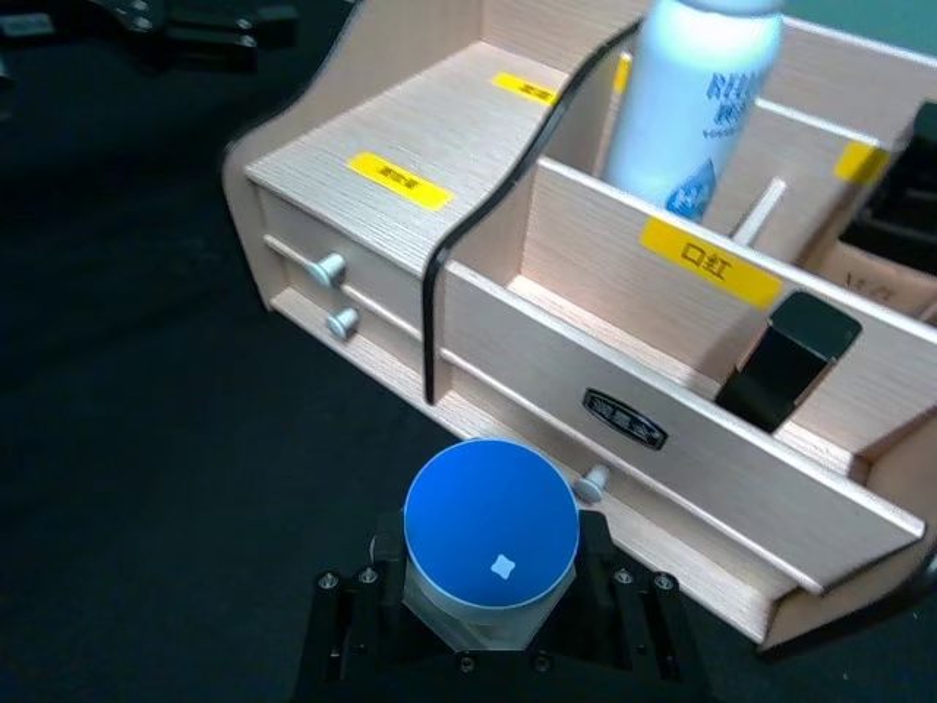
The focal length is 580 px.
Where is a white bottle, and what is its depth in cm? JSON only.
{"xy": [707, 51], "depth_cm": 17.1}
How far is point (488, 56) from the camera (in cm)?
32.1
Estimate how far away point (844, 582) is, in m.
0.174
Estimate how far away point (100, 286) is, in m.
0.312
